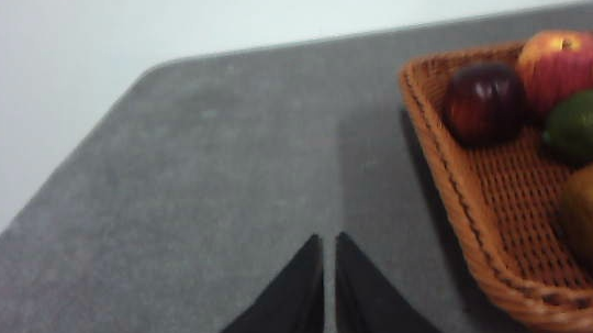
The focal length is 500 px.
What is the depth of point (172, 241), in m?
0.360
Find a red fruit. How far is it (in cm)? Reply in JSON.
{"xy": [483, 107], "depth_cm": 36.4}
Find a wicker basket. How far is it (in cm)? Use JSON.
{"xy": [499, 189], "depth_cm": 34.5}
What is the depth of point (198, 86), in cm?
63.9
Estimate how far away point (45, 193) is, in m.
0.445
